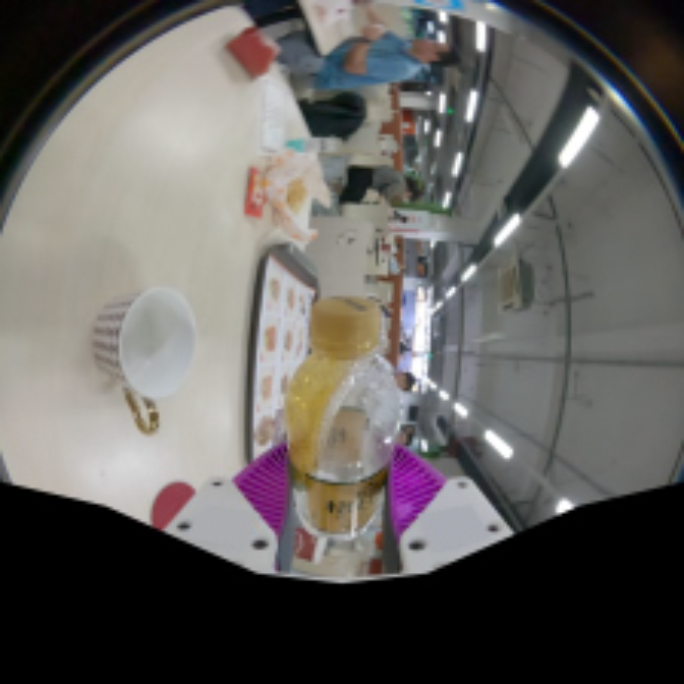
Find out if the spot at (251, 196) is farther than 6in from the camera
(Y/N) Y
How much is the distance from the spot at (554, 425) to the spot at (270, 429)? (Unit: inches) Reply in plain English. The spot at (270, 429) lies at a distance from the spot at (554, 425) of about 164.8in.
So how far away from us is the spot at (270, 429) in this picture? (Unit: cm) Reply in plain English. The camera is separated from the spot at (270, 429) by 46.9cm.
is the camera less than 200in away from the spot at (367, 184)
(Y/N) Y
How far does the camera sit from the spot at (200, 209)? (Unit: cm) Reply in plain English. Seen from the camera, the spot at (200, 209) lies at a depth of 24.3cm.
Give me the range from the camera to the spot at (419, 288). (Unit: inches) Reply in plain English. The estimated depth of the spot at (419, 288) from the camera is 286.7in.
